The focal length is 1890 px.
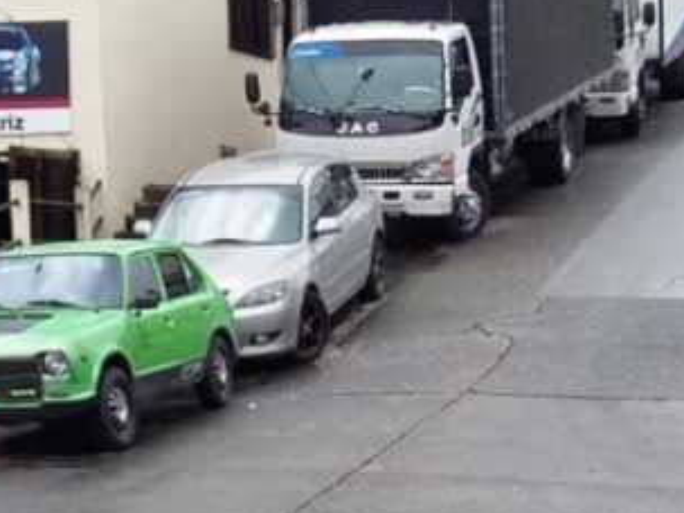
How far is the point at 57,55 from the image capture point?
81.0ft

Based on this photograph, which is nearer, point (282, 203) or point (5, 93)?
point (282, 203)

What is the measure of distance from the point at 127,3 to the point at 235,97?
4479mm

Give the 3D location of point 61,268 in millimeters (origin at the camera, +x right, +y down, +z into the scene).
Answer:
(-2367, 106, 16139)

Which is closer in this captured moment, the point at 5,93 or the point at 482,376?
the point at 482,376

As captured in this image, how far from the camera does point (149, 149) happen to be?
26153 millimetres

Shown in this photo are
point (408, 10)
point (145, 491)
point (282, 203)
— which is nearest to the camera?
point (145, 491)

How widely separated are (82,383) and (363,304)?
22.4 ft

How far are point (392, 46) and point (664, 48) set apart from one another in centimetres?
1078

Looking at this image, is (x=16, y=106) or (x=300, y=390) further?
(x=16, y=106)

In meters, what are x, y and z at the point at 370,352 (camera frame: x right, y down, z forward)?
(0.28, 0.96, 18.97)

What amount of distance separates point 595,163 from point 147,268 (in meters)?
13.7

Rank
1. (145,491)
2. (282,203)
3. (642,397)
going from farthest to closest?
(282,203), (642,397), (145,491)

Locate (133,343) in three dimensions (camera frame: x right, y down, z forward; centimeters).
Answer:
(-169, 71, 1545)

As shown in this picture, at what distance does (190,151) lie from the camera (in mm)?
27709

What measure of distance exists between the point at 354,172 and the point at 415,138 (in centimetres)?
111

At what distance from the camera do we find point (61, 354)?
14.6 m

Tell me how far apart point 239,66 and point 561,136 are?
6018 millimetres

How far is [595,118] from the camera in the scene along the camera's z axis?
30661mm

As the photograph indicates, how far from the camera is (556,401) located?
53.5 ft

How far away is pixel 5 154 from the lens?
2499 cm

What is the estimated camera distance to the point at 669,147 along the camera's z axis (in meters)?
29.1

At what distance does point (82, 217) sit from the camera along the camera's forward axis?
80.1 feet
